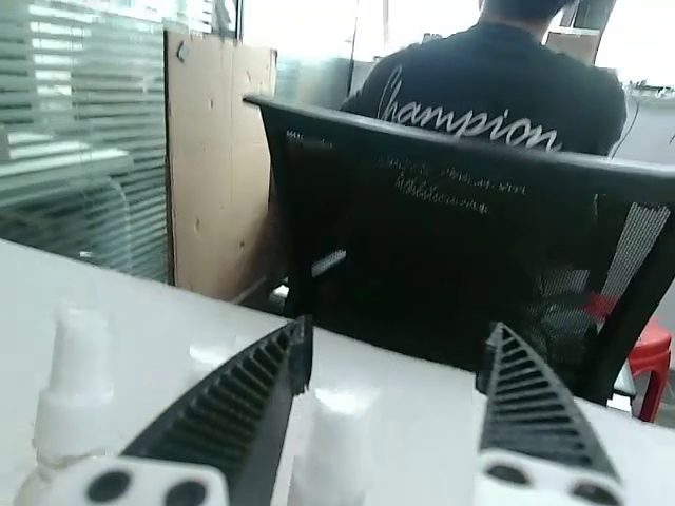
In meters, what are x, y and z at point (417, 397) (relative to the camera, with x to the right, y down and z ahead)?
(0.053, 0.108, 0.356)

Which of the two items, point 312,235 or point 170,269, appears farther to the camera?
point 170,269

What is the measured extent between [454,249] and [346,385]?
24.8 cm

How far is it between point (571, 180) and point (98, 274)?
1.447 ft

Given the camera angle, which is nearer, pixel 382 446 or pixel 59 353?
pixel 59 353

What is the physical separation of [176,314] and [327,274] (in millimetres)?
279

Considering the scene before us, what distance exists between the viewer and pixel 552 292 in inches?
21.33

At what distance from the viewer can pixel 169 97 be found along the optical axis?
1.00 metres

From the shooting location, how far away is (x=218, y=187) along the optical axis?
1.23m

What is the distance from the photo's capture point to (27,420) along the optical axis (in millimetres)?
290

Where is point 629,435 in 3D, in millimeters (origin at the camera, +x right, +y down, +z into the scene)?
(209, 135, 352)

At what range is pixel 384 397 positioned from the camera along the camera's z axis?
35.1 cm

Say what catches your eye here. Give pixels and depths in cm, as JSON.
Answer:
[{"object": "dark chair", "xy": [443, 242], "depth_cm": 54.5}]

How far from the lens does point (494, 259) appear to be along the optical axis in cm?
53.4

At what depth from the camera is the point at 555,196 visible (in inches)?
17.62

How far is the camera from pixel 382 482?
0.29 m

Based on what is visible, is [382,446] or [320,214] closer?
[382,446]

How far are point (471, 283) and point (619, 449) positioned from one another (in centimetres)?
25.6
